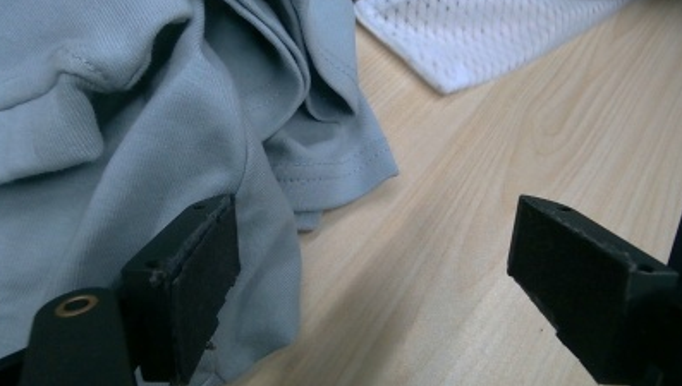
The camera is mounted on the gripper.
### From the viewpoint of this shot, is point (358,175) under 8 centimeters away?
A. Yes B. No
B. No

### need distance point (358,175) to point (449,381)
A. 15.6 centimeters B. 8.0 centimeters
B. 8.0 centimeters

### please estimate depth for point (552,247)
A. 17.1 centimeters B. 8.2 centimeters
B. 8.2 centimeters

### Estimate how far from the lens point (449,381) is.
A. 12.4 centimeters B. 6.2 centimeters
A. 12.4 centimeters

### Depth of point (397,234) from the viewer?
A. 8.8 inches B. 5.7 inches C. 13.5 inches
B. 5.7 inches

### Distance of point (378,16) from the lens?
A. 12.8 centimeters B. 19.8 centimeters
B. 19.8 centimeters

